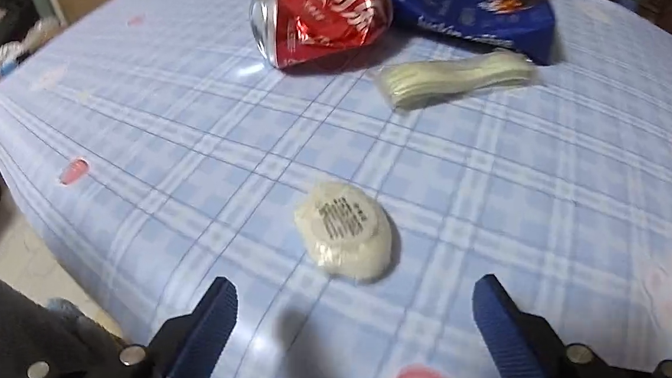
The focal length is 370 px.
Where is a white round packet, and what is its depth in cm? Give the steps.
Position in the image: (345, 231)
Opposite edges: (304, 198), (390, 269)
Apparent span = sqrt((390 - 304)^2 + (269 - 198)^2) = 112 px
Physical span ≈ 5.1 cm
Depth = focal length * physical span / apparent span = 370 * 5.1 / 112 = 16.8 cm
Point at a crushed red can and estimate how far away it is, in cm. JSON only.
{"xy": [322, 19], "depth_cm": 23.8}
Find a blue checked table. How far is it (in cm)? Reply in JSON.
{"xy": [534, 193], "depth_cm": 18.0}
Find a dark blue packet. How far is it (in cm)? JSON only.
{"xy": [475, 10], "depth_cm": 29.8}
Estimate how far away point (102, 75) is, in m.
0.29
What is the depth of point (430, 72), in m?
0.22
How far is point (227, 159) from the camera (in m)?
0.20
